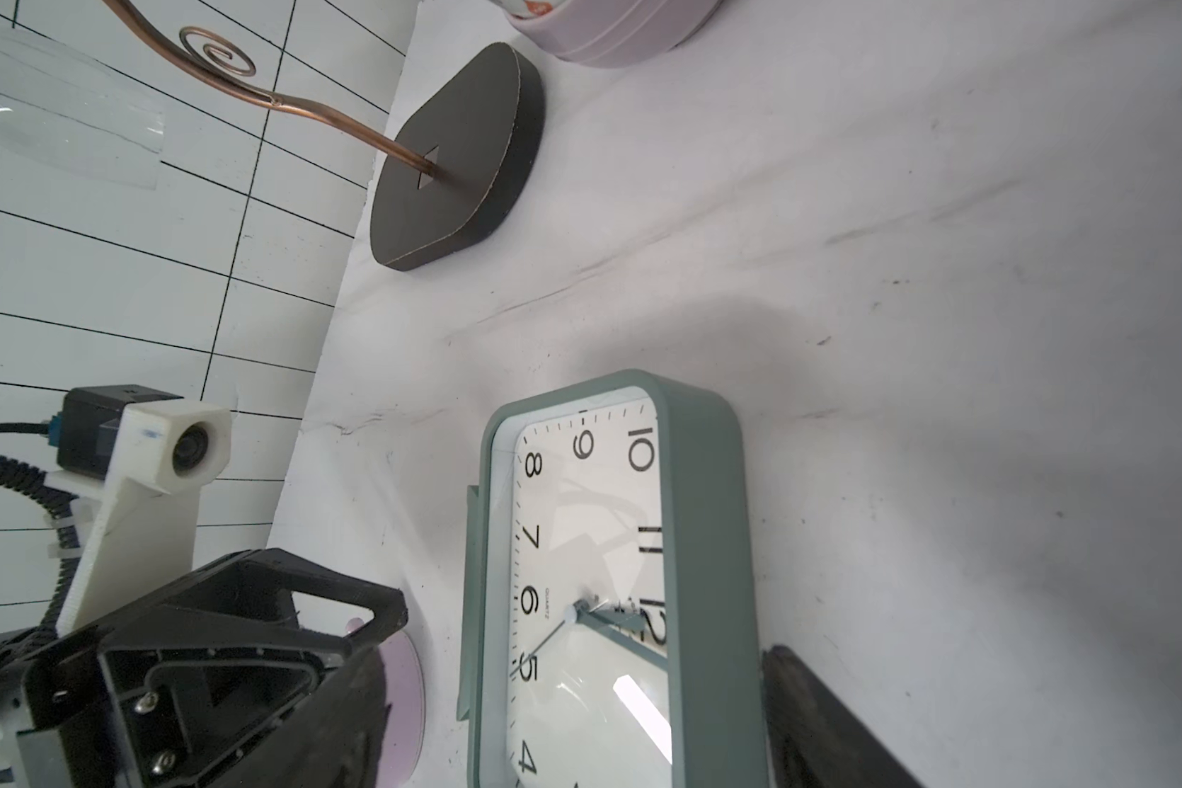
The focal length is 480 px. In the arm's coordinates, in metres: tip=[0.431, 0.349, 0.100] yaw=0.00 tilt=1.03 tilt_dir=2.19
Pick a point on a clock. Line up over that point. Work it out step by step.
Clock: at (618, 600)
Where the gripper would land: (685, 648)
Error right in the picture ≈ -0.031 m
Error up in the picture ≈ 0.009 m
Picture right, in the arm's axes = (cos(yaw), sin(yaw)) = (cos(0.00), sin(0.00)) = (1.000, 0.000)
Picture up, in the arm's axes = (-sin(yaw), cos(yaw)) = (0.000, 1.000)
Move = error right * picture right + error up * picture up = -0.031 * (1.000, 0.000) + 0.009 * (0.000, 1.000) = (-0.031, 0.009) m
New position = tip + move = (0.431, 0.349) + (-0.031, 0.009) = (0.400, 0.358) m
Distance to move = sqrt((-0.031)^2 + 0.009^2) = 0.032 m
Lined up already (within 0.02 m)? 0.032 >= 0.02, so no
